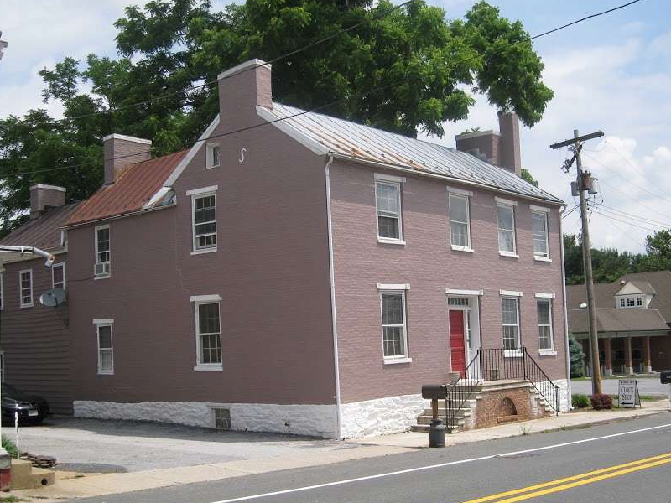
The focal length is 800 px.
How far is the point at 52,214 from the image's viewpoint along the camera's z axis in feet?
104

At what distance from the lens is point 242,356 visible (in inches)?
809

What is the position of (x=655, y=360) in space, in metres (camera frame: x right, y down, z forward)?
(22.78, 7.79, 56.50)

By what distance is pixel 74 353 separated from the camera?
26.1 m

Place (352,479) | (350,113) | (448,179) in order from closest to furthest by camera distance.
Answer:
1. (352,479)
2. (448,179)
3. (350,113)

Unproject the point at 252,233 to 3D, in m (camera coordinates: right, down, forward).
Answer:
(-2.14, -0.46, 20.71)

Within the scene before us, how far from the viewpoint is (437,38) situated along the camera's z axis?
34645 millimetres

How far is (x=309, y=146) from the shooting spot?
19.5 m

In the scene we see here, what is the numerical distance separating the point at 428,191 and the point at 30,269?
595 inches

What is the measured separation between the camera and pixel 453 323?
22638 millimetres

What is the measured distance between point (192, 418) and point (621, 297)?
43.2 metres

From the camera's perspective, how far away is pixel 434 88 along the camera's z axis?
33745mm

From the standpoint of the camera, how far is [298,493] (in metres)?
11.1

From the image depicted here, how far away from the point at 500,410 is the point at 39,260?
1661 cm

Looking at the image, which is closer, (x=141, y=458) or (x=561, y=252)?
(x=141, y=458)

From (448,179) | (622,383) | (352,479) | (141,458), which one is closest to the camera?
(352,479)

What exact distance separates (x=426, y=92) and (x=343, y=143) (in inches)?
552

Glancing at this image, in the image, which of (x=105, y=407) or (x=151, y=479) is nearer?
(x=151, y=479)

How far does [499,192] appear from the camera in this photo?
80.5ft

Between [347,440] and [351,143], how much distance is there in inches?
302

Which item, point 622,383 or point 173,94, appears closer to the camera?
point 622,383

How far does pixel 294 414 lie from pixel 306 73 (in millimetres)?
17817

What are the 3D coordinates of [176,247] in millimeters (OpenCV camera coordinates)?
(-4463, -103, 22750)
